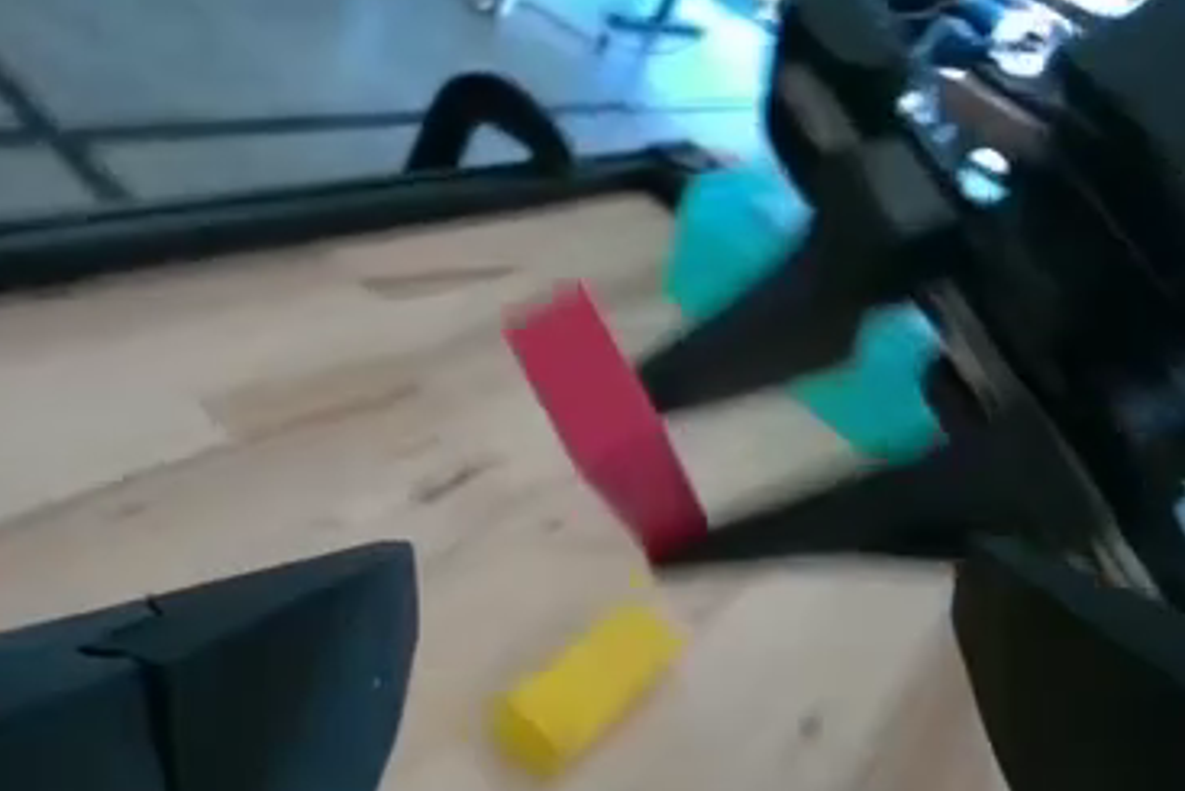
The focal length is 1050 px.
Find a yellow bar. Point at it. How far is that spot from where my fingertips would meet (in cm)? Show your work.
Where the fingertips would meet: at (685, 588), depth ~ 11.0 cm
Yellow bar: at (579, 686), depth ~ 32.1 cm
Ahead = object depth - fingertip depth = 32.1 - 11.0 = 21.1 cm
Right of the fingertips ~ -1.3 cm
Down from the fingertips ~ 6.7 cm
Total distance = sqrt(ahead**2 + right**2 + down**2) = sqrt(21.1**2 + (-1.3)**2 + 6.7**2) = 22.2 cm
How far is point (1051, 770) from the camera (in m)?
0.087
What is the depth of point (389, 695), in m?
0.096
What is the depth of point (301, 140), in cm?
243.1
